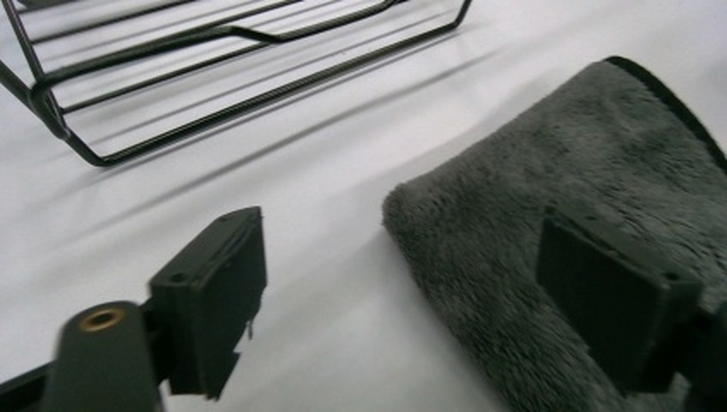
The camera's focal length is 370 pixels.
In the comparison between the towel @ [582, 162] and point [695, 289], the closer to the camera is point [695, 289].
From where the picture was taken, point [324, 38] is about 200 millimeters away.
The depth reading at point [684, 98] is 215 millimeters.
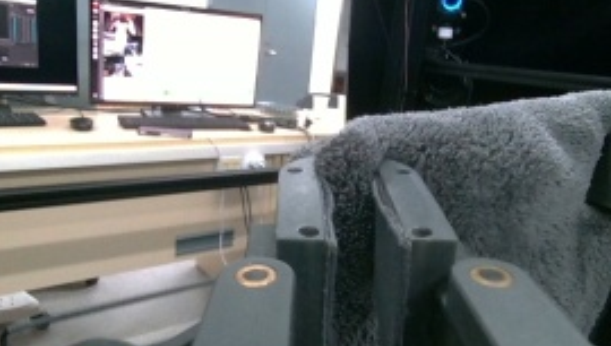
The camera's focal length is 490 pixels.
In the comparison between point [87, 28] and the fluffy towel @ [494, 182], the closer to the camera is the fluffy towel @ [494, 182].
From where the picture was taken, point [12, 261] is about 1296 millimeters away.
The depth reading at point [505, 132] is 138 millimeters.
